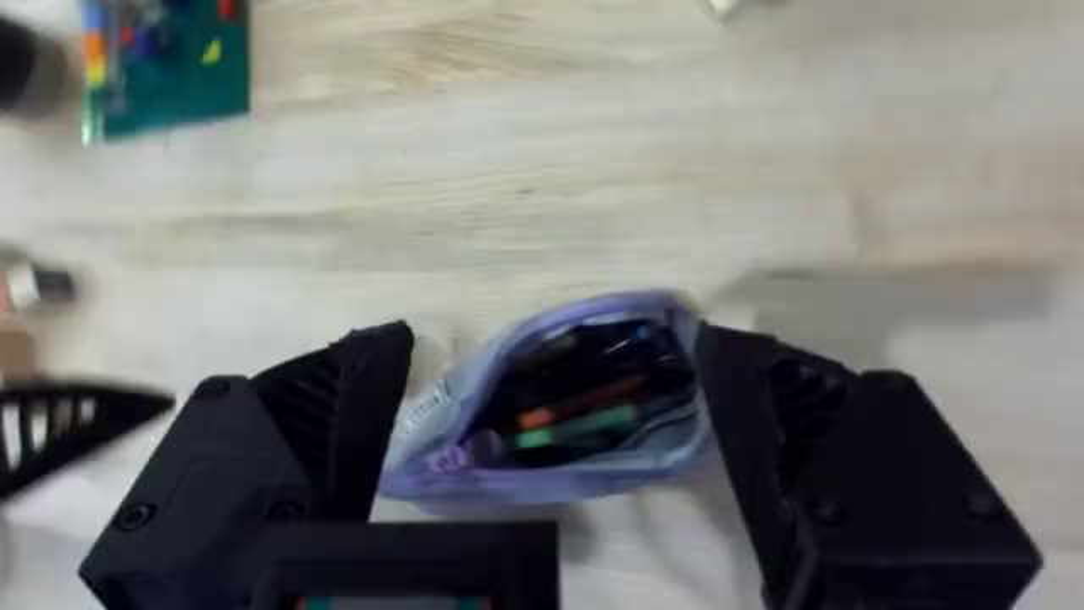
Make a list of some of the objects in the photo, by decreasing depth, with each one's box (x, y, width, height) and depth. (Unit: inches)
1. small bottle: [0, 15, 69, 102]; 21.8 in
2. orange marker: [0, 261, 76, 56]; 20.6 in
3. teal board: [83, 0, 166, 142]; 20.5 in
4. orange marker: [517, 374, 128, 56]; 14.3 in
5. green marker: [513, 403, 126, 46]; 13.6 in

